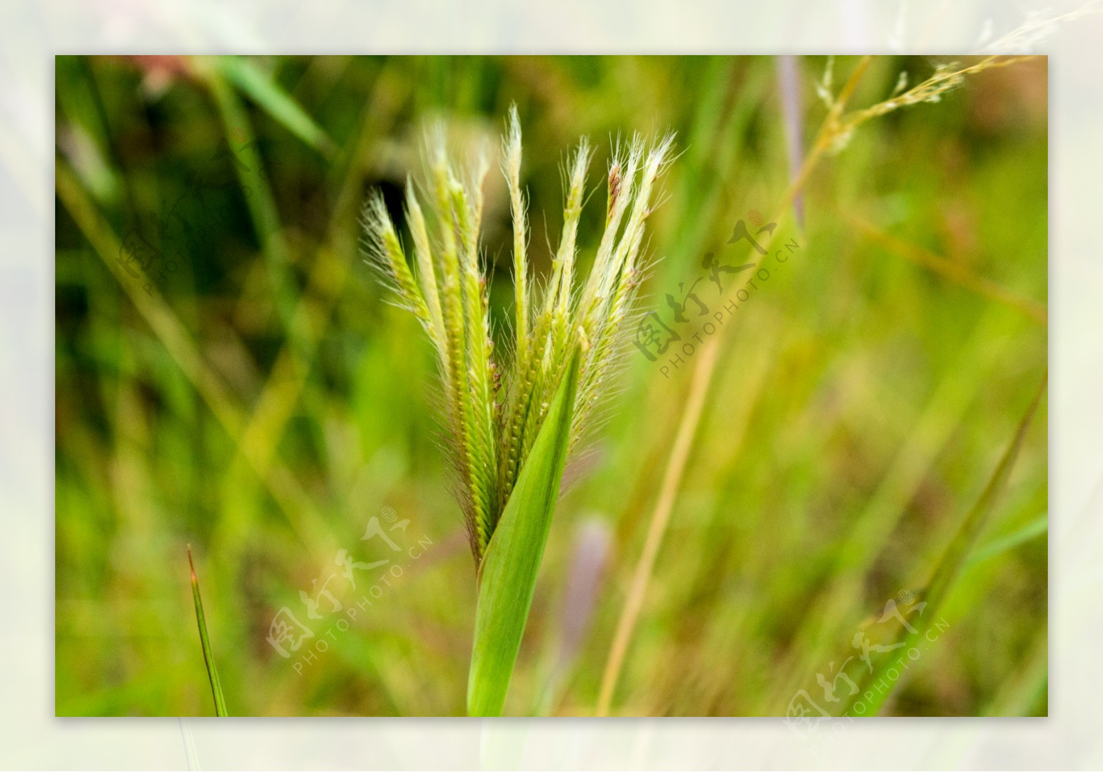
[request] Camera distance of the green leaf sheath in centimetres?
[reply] about 15.1cm
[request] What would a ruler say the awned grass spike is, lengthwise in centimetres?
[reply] about 8.0cm
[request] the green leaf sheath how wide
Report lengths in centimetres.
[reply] about 0.7cm
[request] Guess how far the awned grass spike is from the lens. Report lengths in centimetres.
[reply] about 15.1cm
